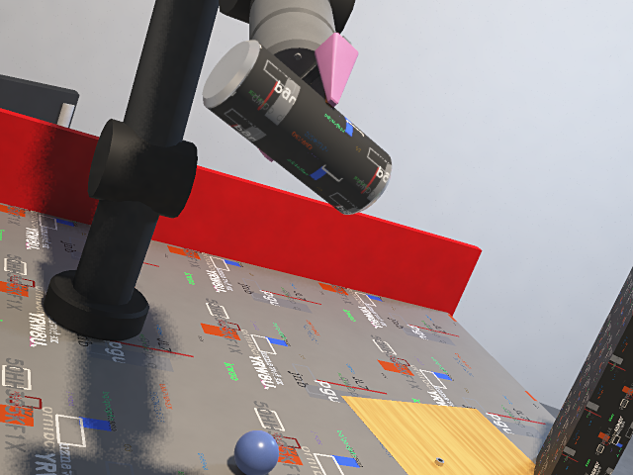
**Please compute the straight-line distance between the ball at x=256, y=452 and the can at x=297, y=128. Report lengths in mm.**
roughly 369 mm

**Please compute the straight-line distance between the spot at x=103, y=217 and the spot at x=376, y=386. Report lengths in mm.**
roughly 425 mm

**Please compute the straight-line distance between the spot at x=141, y=376 and the spot at x=574, y=386. Report lengths in mm.**
roughly 529 mm

**Please compute the straight-line distance between the spot at x=501, y=23 and the spot at x=568, y=80. Report lengths in mm.**
roughly 351 mm

**the depth at the ball at x=256, y=452 (mm)?**
roughly 794 mm

**the depth at the can at x=297, y=128 (mm)?**
roughly 545 mm

